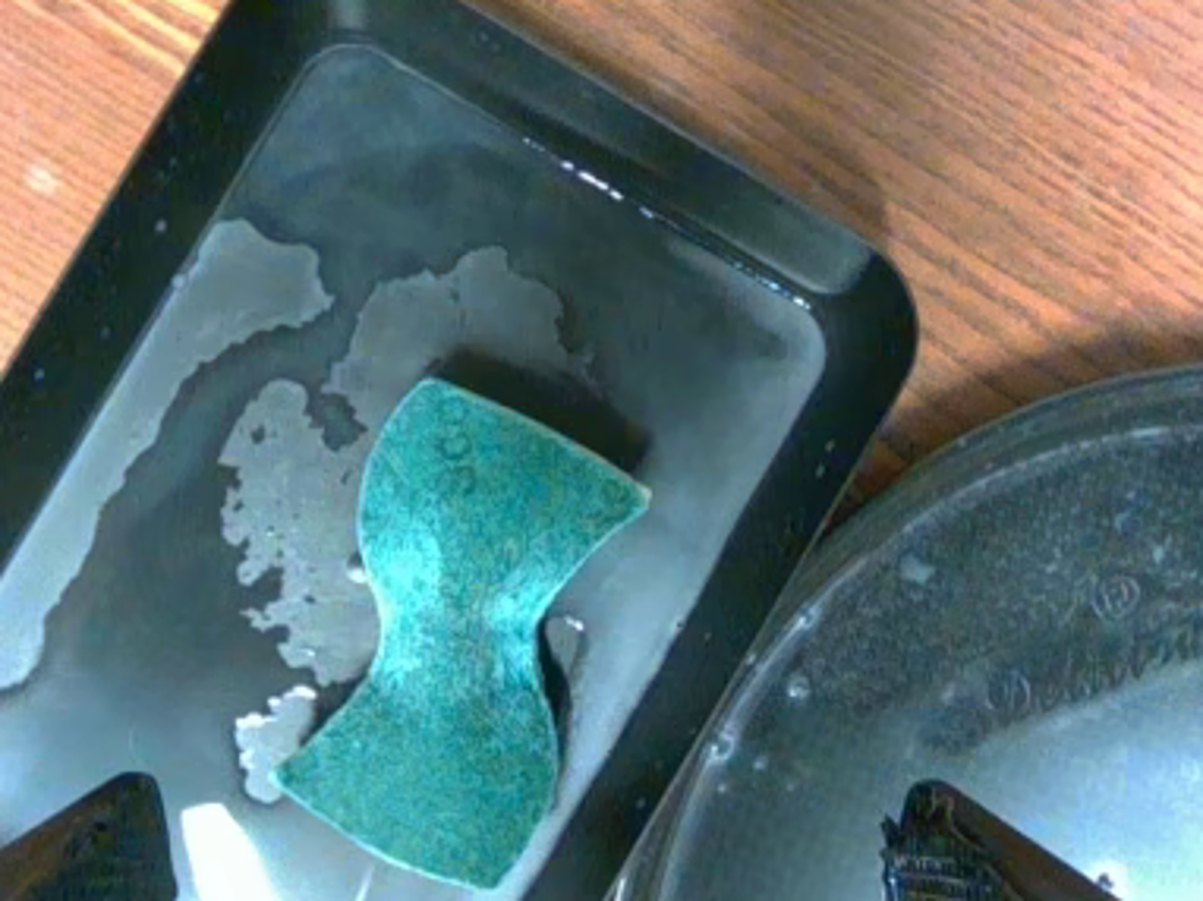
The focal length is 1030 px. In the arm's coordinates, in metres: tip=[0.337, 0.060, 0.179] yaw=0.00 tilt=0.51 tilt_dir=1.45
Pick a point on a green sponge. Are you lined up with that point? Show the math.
Green sponge: at (464, 628)
Where the gripper would land: (481, 635)
Gap right in the image ≈ -0.004 m
Gap up in the image ≈ 0.001 m
Image right, in the arm's axes = (cos(yaw), sin(yaw)) = (cos(0.00), sin(0.00)) = (1.000, 0.000)
Image up, in the arm's axes = (-sin(yaw), cos(yaw)) = (0.000, 1.000)
Move = gap right × image right + gap up × image up = -0.004 × (1.000, 0.000) + 0.001 × (0.000, 1.000) = (-0.004, 0.001) m
Target = tip + move = (0.337, 0.060) + (-0.004, 0.001) = (0.333, 0.061) m
Distance to move = √((-0.004)² + 0.001²) = 0.004 m
Lined up (within 0.02 m)? 0.004 < 0.02, so yes
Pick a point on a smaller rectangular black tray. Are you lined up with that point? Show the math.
Smaller rectangular black tray: at (86, 411)
Where the gripper would land: (481, 635)
Gap right in the image ≈ -0.107 m
Gap up in the image ≈ 0.057 m
Image right, in the arm's axes = (cos(yaw), sin(yaw)) = (cos(0.00), sin(0.00)) = (1.000, 0.000)
Image up, in the arm's axes = (-sin(yaw), cos(yaw)) = (0.000, 1.000)
Move = gap right × image right + gap up × image up = -0.107 × (1.000, 0.000) + 0.057 × (0.000, 1.000) = (-0.107, 0.057) m
Target = tip + move = (0.337, 0.060) + (-0.107, 0.057) = (0.230, 0.117) m
Distance to move = √((-0.107)² + 0.057²) = 0.121 m
Lined up (within 0.02 m)? 0.121 ≥ 0.02, so no
